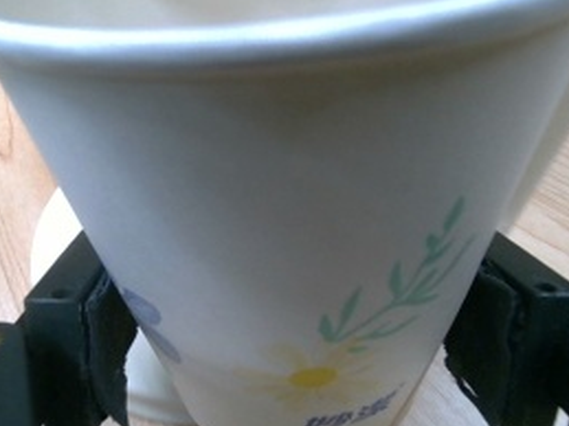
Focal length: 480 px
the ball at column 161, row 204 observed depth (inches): Can't see any ball.
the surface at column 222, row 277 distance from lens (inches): 2.0
